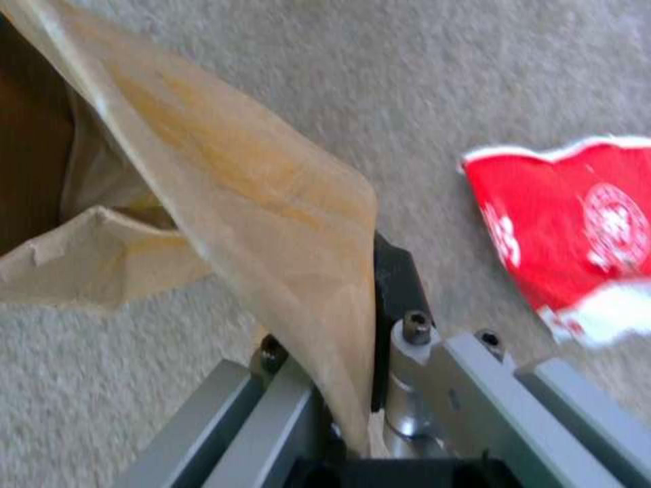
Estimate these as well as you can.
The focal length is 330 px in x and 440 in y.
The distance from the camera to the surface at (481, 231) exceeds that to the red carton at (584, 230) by 3.0 centimeters.
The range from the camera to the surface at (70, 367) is 18.0 centimeters.
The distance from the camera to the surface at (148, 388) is 18.4 centimeters.
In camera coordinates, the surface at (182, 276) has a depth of 18.8 centimeters.
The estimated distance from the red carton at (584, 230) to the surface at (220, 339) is 21.5 centimeters.
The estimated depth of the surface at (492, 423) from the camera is 6.5 centimeters.
